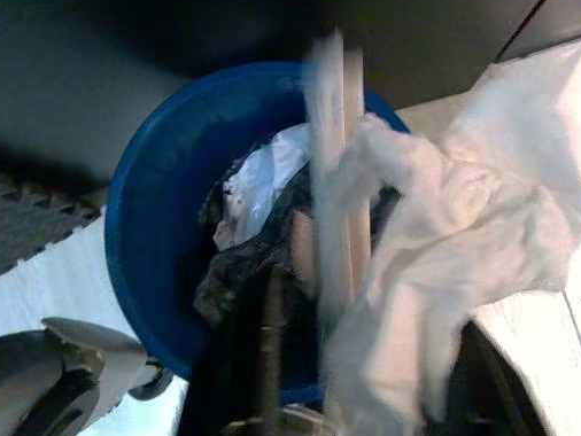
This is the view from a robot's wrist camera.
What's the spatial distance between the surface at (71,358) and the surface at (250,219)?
Roughly 23.8 centimetres in a straight line.
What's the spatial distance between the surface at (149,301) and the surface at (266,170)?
Roughly 19.0 centimetres in a straight line.
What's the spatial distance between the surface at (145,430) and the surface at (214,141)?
Roughly 46.2 centimetres in a straight line.
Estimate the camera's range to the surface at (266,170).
Roughly 52.9 centimetres.
